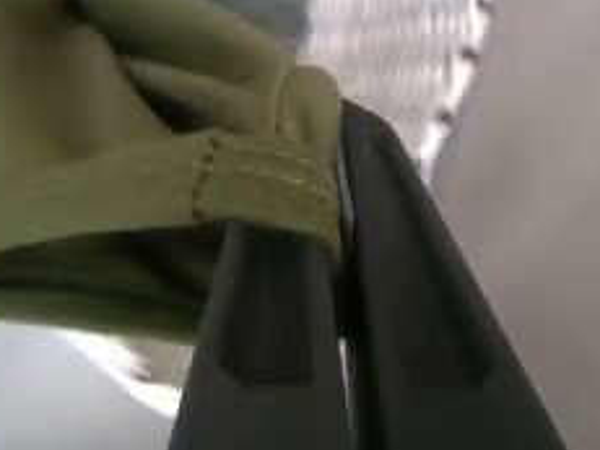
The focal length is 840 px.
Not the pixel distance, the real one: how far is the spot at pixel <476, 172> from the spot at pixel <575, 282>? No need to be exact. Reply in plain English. Just about 0.20 m.
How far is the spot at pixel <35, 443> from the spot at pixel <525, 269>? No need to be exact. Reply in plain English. I get 0.57 m.
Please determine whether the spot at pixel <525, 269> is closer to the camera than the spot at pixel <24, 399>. no
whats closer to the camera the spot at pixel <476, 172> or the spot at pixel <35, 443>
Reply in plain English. The spot at pixel <35, 443> is nearer.
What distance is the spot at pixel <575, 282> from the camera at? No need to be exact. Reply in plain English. Estimated at 0.96 m.
